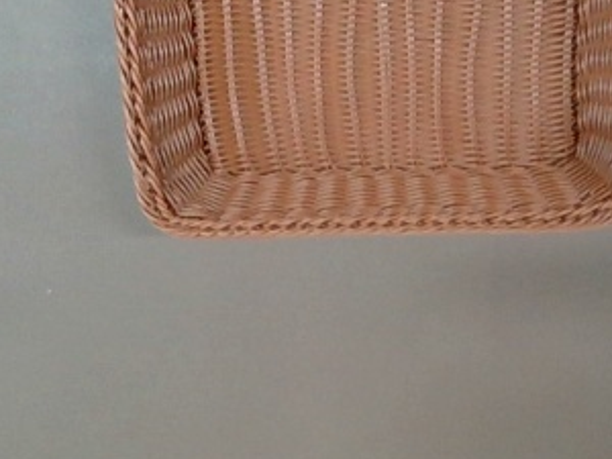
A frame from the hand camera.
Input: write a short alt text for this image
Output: a woven brown basket, partly out of frame, on a plain grey surface.
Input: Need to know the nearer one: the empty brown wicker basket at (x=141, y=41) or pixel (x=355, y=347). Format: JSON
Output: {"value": "empty brown wicker basket at (x=141, y=41)"}
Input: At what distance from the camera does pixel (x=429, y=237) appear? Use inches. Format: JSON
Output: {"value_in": 23.5}
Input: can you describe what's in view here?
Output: a brown woven basket with a braided rim sits at the top of the photo, cut off by the edges of the frame. nothing is inside the part that shows. the rest is a plain grey surface with soft shadows near the basket.
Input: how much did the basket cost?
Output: can't tell from the photo
